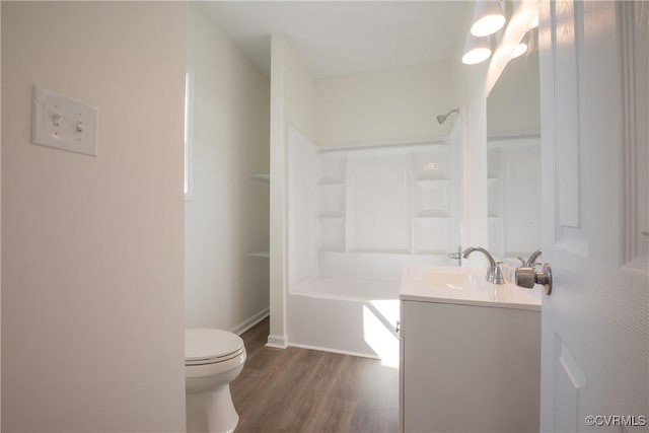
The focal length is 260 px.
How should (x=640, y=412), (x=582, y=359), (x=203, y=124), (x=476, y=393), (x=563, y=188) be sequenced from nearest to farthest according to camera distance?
(x=640, y=412) < (x=582, y=359) < (x=563, y=188) < (x=476, y=393) < (x=203, y=124)

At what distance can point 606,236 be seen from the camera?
0.36 m

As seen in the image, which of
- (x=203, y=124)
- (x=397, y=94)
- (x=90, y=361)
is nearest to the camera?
(x=90, y=361)

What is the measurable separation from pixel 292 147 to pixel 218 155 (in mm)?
681

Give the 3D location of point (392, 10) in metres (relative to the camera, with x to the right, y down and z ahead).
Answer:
(0.57, -1.71, 2.19)

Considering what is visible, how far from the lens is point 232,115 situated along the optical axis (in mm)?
2561

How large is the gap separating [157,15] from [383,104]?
2.72 m

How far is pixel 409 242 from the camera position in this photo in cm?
301

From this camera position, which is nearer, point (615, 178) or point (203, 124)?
point (615, 178)

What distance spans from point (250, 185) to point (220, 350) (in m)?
1.87

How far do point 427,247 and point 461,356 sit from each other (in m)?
2.08

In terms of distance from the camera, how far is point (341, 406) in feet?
5.03

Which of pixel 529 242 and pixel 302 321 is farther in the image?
pixel 302 321

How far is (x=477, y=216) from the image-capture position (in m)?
1.87

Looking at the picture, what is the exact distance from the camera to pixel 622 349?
324 mm

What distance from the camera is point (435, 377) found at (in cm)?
102

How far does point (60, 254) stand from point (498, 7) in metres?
1.86

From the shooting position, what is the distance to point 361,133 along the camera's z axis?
3189 mm

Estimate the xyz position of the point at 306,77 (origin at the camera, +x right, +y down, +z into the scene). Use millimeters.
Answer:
(-204, -1594, 3016)

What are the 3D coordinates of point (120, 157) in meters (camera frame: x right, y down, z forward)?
(-0.52, -0.15, 0.67)

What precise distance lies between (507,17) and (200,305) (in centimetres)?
269

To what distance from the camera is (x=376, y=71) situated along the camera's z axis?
311 cm
